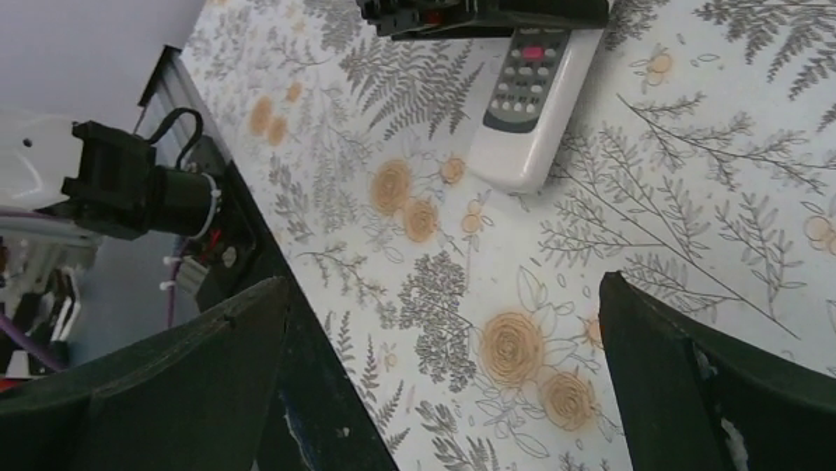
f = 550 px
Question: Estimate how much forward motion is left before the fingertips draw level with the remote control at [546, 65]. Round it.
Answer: Roughly 15 centimetres.

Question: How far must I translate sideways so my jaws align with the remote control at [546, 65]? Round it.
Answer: 5 centimetres right.

